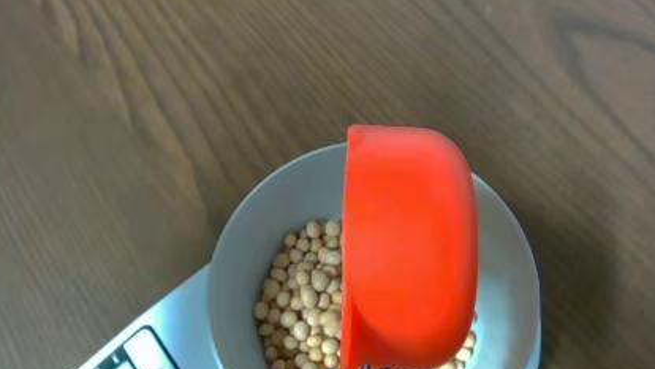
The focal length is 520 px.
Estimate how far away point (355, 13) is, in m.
0.339
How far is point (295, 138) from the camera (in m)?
0.308
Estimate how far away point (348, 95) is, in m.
0.315
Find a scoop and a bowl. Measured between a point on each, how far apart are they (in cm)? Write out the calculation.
Scoop: pixel (408, 182), depth ~ 10.4 cm
Bowl: pixel (299, 195), depth ~ 21.8 cm
Difference across the image ~ 3.1 cm
Depth difference = 21.8 - 10.4 = 11.4 cm
Straight-line distance = sqrt(difference across the image**2 + depth difference**2) = sqrt(3.1**2 + 11.4**2) = 11.8 cm
